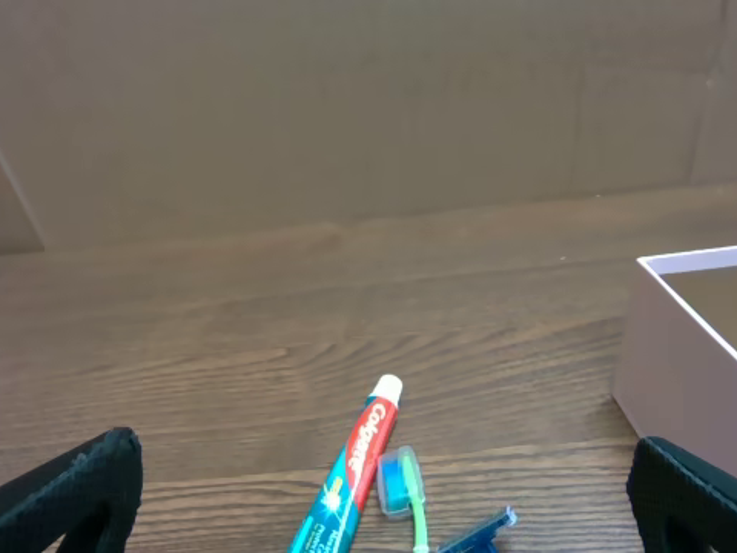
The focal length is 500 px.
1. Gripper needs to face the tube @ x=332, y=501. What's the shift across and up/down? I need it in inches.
Left by 1.2 in and down by 5.8 in.
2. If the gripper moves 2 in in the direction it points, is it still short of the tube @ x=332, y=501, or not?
Yes.
